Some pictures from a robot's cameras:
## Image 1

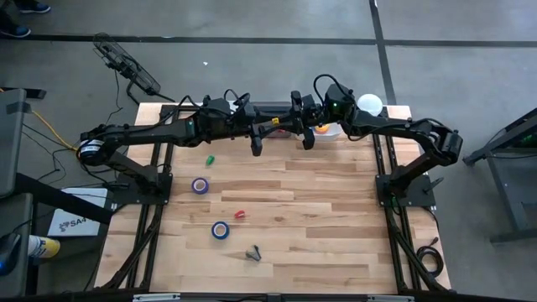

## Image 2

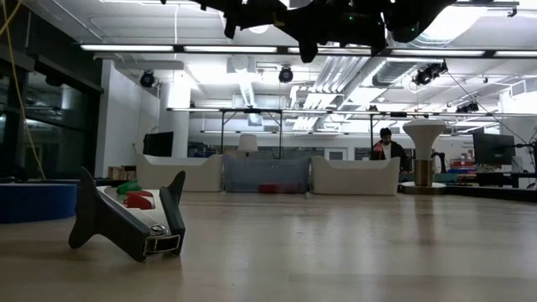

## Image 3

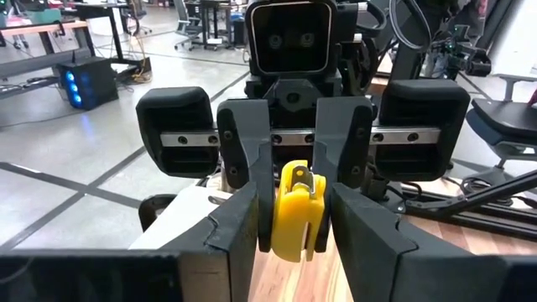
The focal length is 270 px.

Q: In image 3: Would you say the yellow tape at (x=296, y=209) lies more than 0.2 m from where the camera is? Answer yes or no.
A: No.
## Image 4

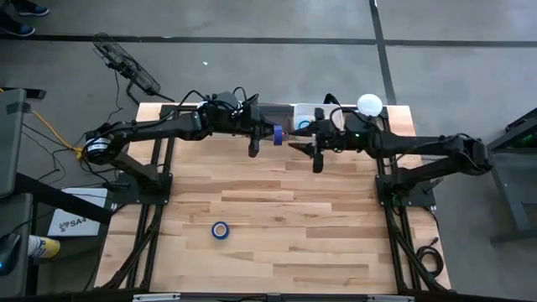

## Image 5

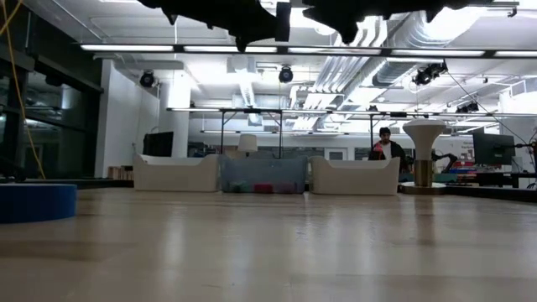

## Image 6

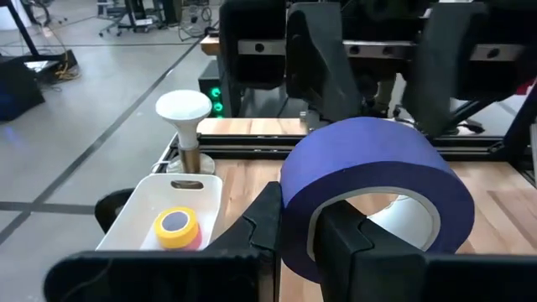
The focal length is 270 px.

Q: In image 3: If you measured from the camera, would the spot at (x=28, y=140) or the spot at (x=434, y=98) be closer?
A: spot at (x=434, y=98)
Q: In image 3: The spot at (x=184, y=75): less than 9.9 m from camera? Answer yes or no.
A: Yes.
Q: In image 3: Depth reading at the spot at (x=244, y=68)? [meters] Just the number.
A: 4.95
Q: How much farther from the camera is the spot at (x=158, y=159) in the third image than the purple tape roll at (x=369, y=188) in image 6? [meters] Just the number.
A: 0.10
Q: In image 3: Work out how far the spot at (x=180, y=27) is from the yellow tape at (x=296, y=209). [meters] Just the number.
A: 6.89
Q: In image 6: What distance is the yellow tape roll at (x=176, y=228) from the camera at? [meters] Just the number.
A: 0.41
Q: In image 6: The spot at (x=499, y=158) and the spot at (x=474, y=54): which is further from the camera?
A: spot at (x=499, y=158)
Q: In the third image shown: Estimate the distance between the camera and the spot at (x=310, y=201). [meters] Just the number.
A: 0.09
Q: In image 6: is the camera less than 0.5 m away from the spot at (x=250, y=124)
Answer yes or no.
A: No.
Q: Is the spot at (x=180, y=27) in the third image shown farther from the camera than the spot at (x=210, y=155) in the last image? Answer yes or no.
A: Yes.
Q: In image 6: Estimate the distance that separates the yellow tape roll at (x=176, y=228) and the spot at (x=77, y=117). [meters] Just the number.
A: 3.09
